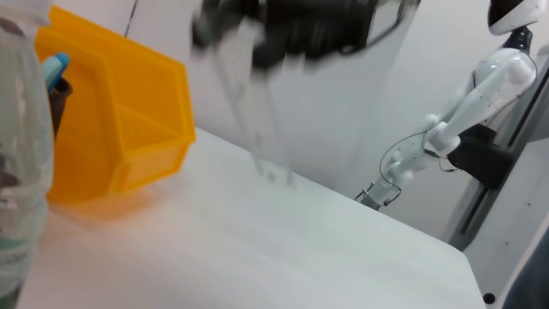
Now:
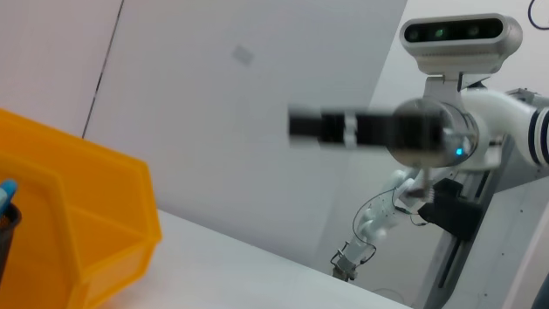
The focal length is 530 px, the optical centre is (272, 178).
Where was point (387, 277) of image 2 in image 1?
[410, 220]
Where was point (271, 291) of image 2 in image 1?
[296, 206]
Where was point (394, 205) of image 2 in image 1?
[423, 148]
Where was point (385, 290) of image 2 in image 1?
hidden
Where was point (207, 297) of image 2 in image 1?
[235, 202]
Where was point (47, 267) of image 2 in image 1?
[93, 147]
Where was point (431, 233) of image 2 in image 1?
[458, 182]
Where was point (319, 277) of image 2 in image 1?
[345, 201]
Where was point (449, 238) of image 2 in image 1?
[476, 185]
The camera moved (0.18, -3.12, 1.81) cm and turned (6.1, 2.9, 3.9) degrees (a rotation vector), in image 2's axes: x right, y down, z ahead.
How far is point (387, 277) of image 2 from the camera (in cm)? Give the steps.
In image 1: (410, 220)
Lens distortion: small
With the camera's turn undone = (410, 220) rotated by (-6.1, -2.9, -3.9) degrees = (388, 268)
Disparity in y = 268 - 277 = -9 px, too small to triangulate
Estimated depth ≈ 236.0 cm
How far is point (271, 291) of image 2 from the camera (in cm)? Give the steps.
In image 1: (296, 206)
Lens distortion: small
With the camera's turn undone = (296, 206) rotated by (-6.1, -2.9, -3.9) degrees = (273, 262)
Disparity in y = 262 - 291 = -29 px
Pixels from centre = 262 - 178 = 84 px
Depth = (focal length · move down - pixels from centre · move ahead) / disparity = (530 · (-3.12) - 84 · 1.81) / (-29) = (-1653.6 - 152.04) / (-29) = -1805.64 / (-29) = 62.3 cm
